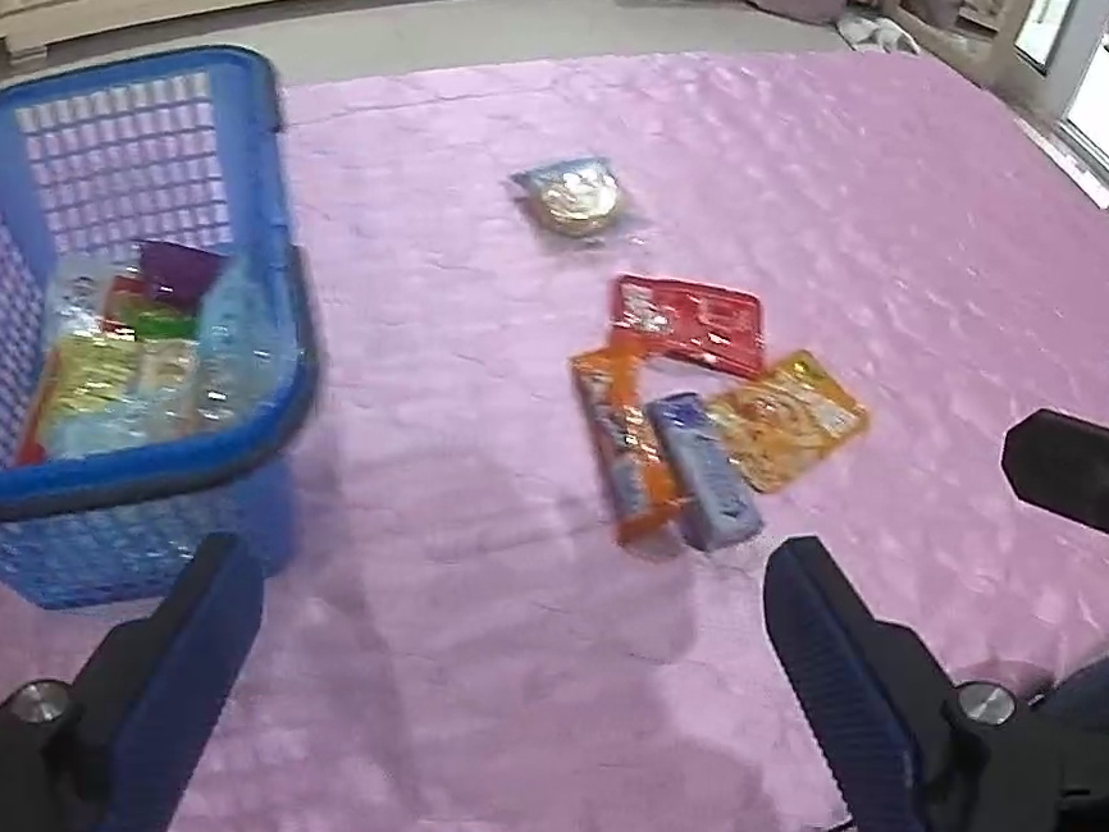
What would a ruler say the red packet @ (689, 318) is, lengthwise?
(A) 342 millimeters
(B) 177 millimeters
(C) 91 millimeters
(C)
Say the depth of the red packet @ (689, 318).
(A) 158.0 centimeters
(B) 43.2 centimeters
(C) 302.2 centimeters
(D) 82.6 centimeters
(B)
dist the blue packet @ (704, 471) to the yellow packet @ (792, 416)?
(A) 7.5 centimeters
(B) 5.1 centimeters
(A)
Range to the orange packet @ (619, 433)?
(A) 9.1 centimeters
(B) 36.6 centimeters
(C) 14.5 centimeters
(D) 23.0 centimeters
(B)
